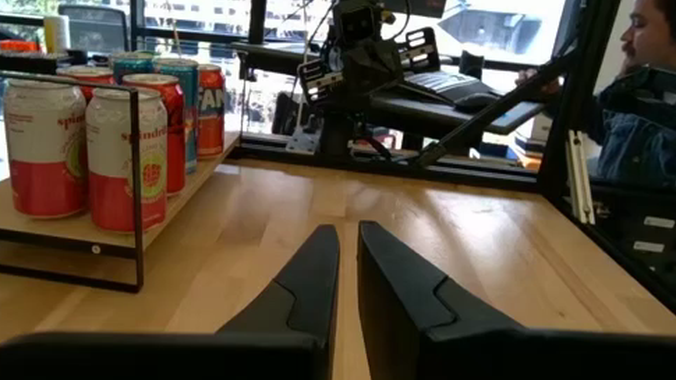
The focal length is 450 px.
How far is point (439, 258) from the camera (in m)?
0.505
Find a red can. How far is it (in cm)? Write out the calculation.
Pixel: (212, 82)
Endpoints: (211, 64), (211, 156)
Span in the image = 156 - 64 = 92 px
True span ≈ 12.1 cm
Depth = focal length · true span / span in the image = 450 · 12.1 / 92 = 59.2 cm
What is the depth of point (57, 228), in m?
0.392
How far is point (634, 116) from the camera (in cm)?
78.0
